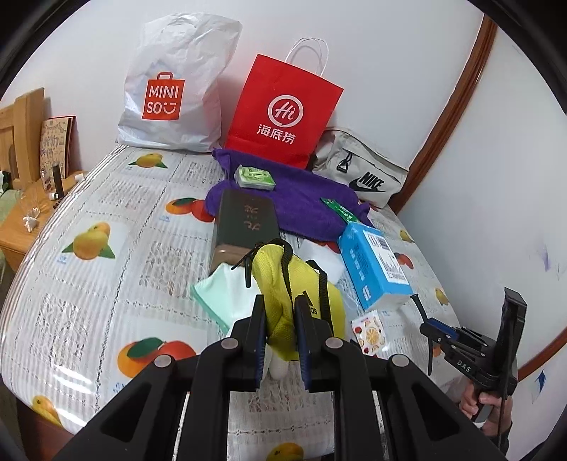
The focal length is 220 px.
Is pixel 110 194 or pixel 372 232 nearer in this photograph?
pixel 110 194

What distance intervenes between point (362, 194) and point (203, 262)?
0.535 m

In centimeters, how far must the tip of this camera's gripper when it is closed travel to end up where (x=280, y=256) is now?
2.9

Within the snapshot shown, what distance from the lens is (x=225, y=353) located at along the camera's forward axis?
0.221ft

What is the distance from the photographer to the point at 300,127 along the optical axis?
19.11 inches

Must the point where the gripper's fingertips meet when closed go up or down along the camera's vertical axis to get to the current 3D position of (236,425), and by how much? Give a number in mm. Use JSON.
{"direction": "down", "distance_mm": 131}

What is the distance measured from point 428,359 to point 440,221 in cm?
59.7

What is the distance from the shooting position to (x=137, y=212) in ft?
0.892

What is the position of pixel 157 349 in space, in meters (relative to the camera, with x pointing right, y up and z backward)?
(-0.119, -0.100, -0.170)

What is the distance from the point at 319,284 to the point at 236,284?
8.0 cm

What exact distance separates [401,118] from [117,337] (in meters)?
0.932

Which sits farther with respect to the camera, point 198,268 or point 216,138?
point 216,138

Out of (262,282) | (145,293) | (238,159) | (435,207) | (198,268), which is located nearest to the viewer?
(262,282)

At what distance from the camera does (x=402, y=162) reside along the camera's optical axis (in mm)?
744

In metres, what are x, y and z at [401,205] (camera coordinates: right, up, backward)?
(0.534, 0.179, -0.836)

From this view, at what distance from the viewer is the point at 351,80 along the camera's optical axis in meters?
0.498

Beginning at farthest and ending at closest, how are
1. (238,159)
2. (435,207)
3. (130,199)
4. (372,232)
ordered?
(435,207) > (238,159) > (372,232) > (130,199)

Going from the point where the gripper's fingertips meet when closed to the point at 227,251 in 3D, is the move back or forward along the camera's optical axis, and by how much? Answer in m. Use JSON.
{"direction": "forward", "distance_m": 0.087}

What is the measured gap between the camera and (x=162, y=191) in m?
0.325

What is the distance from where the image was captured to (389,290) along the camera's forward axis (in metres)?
0.288

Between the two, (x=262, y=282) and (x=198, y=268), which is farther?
(x=198, y=268)

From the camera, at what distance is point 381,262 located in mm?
328

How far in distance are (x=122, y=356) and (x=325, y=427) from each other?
22.1cm

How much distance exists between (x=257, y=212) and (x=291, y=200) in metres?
0.191

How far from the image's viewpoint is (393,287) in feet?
0.968

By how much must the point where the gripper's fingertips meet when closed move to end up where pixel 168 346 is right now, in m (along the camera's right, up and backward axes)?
(-0.109, -0.063, -0.047)

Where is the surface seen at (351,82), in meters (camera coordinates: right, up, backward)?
(0.221, 0.505, -0.502)
